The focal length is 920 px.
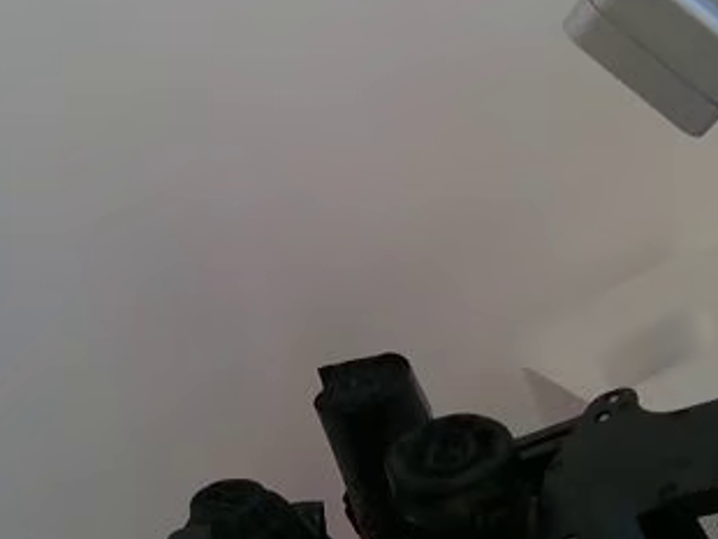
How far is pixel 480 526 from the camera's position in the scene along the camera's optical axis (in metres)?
0.288

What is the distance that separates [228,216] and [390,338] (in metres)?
0.121

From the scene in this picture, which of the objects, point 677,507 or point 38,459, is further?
point 38,459

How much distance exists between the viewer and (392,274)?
0.515 metres

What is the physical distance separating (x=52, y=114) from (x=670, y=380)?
0.363 m

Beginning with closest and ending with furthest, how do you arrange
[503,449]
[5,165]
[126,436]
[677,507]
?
[677,507]
[503,449]
[5,165]
[126,436]

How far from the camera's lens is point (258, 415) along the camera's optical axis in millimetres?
492

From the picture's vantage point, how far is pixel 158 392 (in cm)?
46.4

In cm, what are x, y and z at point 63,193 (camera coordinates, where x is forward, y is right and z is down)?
(42.9, -13.9, -3.6)

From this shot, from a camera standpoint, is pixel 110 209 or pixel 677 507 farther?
pixel 110 209

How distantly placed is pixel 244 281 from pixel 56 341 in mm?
97

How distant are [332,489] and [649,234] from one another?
26.4 cm

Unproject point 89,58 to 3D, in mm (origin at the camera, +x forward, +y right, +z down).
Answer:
(424, -126, -99)

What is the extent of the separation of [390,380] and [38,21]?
227 millimetres

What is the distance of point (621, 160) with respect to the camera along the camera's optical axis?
0.576 meters

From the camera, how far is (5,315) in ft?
1.397

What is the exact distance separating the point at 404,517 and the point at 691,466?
0.094m

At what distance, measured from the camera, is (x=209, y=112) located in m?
0.454

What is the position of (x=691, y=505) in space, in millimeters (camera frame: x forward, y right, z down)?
(244, 89, 63)

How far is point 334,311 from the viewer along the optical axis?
0.503 m

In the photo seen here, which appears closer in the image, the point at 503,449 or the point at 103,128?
the point at 503,449

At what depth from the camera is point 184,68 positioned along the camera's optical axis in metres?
0.445

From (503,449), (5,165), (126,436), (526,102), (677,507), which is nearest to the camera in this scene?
(677,507)
